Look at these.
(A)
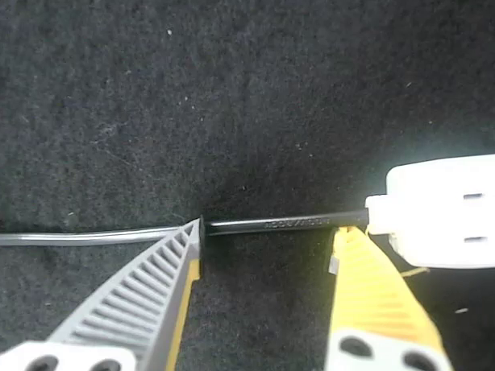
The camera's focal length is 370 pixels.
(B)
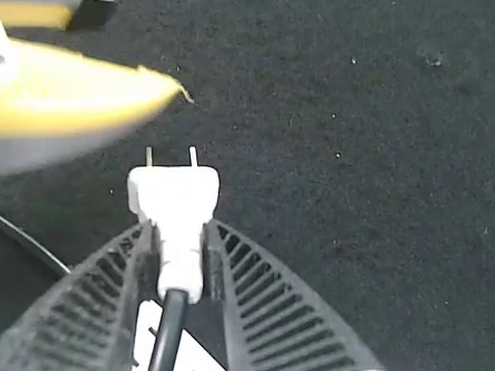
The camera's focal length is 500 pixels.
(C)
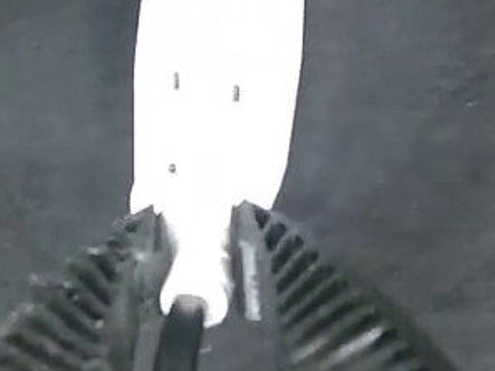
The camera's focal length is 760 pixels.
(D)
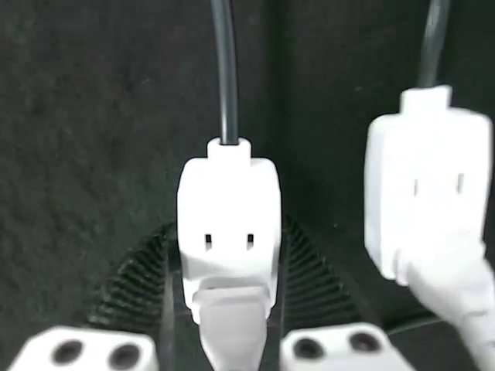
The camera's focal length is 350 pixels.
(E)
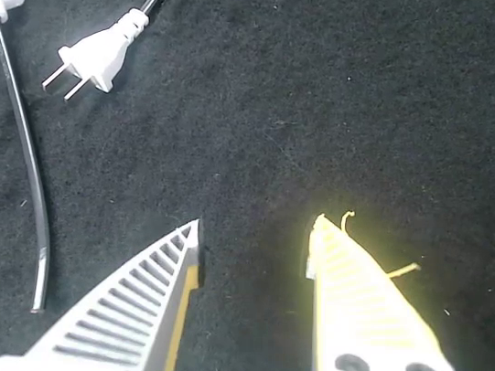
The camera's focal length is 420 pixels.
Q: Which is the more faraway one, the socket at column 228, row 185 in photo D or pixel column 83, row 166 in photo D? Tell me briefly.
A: Farther: pixel column 83, row 166 in photo D
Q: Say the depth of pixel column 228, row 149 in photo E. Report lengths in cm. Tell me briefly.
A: 16.9 cm.
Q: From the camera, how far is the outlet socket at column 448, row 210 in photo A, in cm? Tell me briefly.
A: The camera is 9.6 cm from the outlet socket at column 448, row 210 in photo A.
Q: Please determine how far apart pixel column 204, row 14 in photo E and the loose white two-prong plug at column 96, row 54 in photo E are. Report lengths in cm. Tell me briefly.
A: approx 5.1 cm
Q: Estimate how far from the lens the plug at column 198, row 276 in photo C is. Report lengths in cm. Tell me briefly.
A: About 13.0 cm from the camera.
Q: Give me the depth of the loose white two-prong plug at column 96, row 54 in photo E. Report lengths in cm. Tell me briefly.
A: Roughly 17.3 cm from the viewpoint.
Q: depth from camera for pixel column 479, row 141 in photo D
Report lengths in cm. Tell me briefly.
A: Maybe 9.3 cm.
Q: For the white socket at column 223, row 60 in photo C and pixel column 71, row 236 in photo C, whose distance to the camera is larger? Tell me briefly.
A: It would be pixel column 71, row 236 in photo C.
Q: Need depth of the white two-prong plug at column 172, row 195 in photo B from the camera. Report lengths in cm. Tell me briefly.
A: Approximately 13.4 cm.
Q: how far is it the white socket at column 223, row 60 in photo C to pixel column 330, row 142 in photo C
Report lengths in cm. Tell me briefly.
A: Roughly 4.1 cm in a straight line.
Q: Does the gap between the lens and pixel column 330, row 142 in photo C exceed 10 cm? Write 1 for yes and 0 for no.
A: 1
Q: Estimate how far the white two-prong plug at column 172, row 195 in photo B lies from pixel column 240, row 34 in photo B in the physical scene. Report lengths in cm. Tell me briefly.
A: It's about 15.9 cm.
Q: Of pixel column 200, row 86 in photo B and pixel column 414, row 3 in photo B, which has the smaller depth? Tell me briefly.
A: Pixel column 200, row 86 in photo B, by the look of it.
